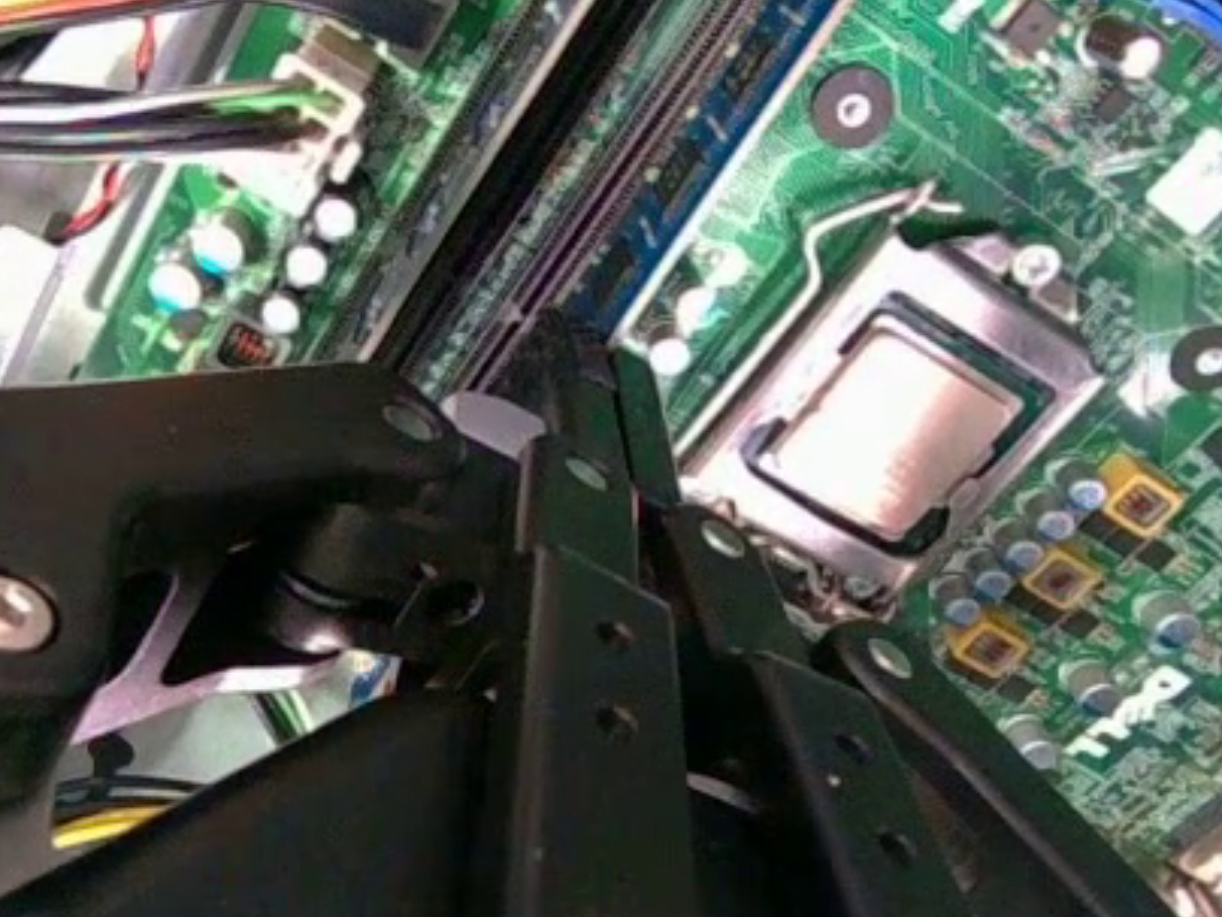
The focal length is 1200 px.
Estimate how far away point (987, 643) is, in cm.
21.6
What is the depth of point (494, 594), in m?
0.108
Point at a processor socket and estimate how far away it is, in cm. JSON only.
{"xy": [893, 416], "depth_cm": 19.3}
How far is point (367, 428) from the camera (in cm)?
11.6
